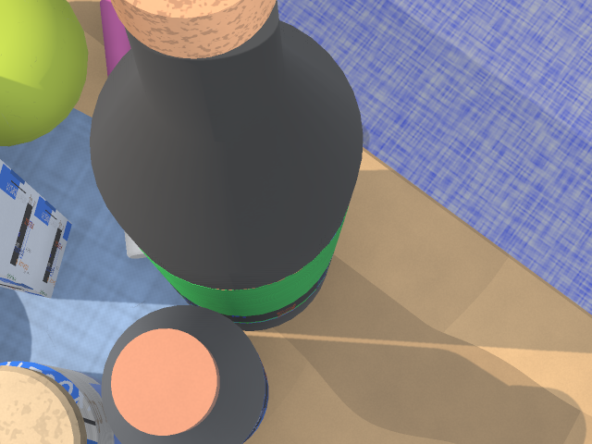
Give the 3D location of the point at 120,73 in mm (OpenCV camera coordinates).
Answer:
(-44, -38, 238)

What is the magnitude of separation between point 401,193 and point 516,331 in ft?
0.276

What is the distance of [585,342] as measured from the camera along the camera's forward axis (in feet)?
1.433

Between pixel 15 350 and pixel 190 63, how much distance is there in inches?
11.86

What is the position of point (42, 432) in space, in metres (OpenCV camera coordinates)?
(-0.088, 0.073, 0.326)

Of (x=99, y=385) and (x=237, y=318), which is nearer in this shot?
(x=237, y=318)

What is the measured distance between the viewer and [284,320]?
1.393 feet

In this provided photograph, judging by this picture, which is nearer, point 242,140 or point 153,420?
point 242,140

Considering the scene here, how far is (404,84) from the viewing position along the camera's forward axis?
1.195m

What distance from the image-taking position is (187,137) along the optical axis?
0.208m

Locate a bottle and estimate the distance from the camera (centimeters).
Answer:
(228, 154), 21.1 centimeters

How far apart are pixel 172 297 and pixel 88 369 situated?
0.165 ft

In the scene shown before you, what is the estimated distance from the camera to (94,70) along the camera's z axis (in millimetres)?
460

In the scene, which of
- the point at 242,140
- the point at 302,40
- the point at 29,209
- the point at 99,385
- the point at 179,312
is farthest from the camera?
the point at 99,385

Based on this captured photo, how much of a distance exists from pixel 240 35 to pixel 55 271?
0.297 metres

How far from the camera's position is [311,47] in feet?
0.809

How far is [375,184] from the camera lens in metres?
0.450

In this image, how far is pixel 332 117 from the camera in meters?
0.239
